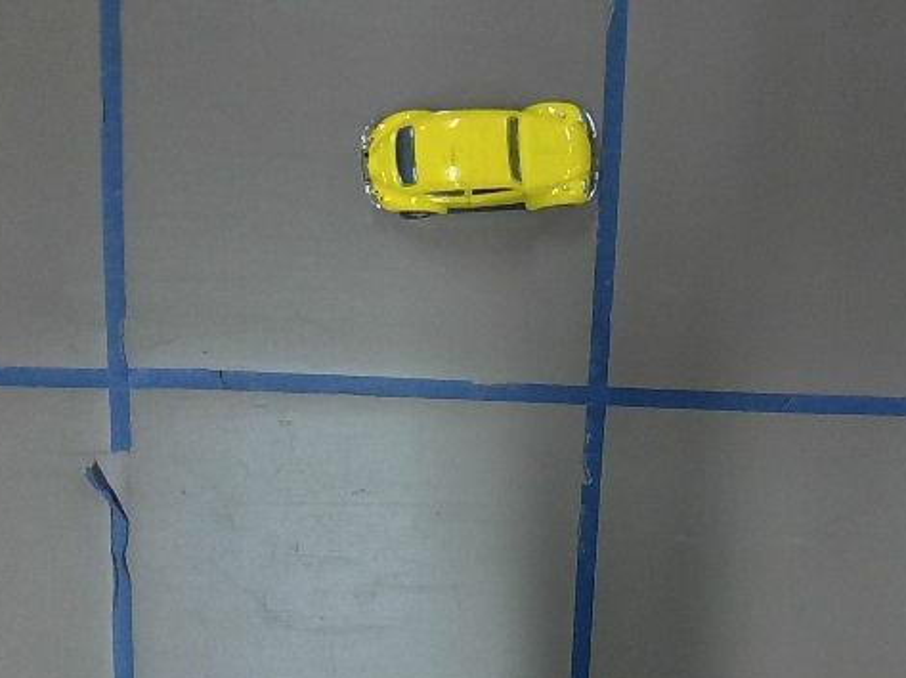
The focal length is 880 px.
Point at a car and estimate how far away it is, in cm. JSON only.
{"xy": [465, 161], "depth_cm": 40.7}
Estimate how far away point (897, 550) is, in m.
0.477
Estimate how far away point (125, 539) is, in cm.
45.7
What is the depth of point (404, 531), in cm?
46.3
